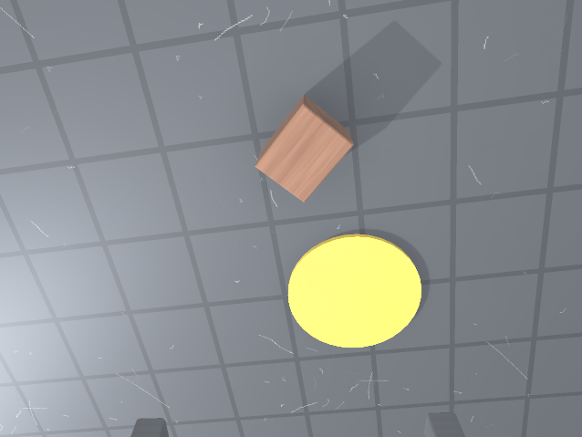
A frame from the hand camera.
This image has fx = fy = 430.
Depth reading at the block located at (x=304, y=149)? 8.8 in
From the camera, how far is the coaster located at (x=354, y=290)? 11.5 in
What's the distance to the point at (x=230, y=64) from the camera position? 9.3 in
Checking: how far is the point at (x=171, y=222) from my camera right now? 11.0 in
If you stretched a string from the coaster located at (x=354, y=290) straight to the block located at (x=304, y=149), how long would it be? 4.5 in
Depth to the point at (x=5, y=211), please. 11.1 in
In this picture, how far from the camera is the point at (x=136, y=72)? 9.5 in
